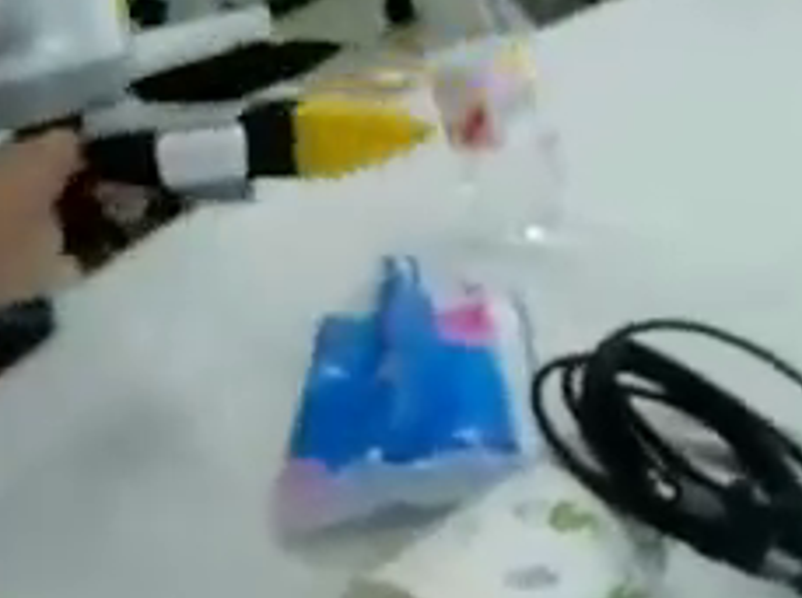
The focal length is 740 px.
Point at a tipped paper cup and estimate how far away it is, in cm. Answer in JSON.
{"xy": [509, 592], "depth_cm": 16.4}
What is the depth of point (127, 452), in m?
0.34
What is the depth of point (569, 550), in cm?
17.7
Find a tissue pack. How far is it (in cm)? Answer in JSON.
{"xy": [401, 386], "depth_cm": 28.8}
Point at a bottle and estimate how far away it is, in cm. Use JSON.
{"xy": [488, 117], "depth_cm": 36.2}
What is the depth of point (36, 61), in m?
0.23
